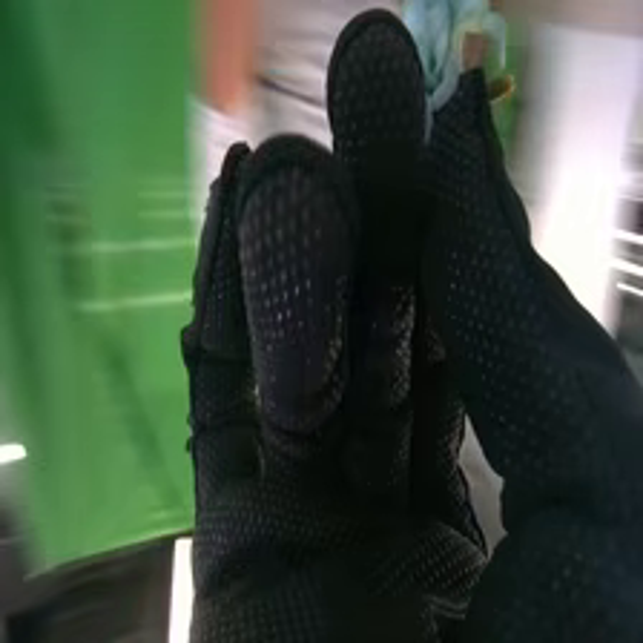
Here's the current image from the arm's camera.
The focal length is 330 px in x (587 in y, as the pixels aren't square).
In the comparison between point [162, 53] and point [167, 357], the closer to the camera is point [162, 53].
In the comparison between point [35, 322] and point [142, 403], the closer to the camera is point [35, 322].
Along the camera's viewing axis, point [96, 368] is 47.2 inches out.
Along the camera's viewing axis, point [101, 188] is 42.9 inches out.
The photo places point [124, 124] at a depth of 41.8 inches.
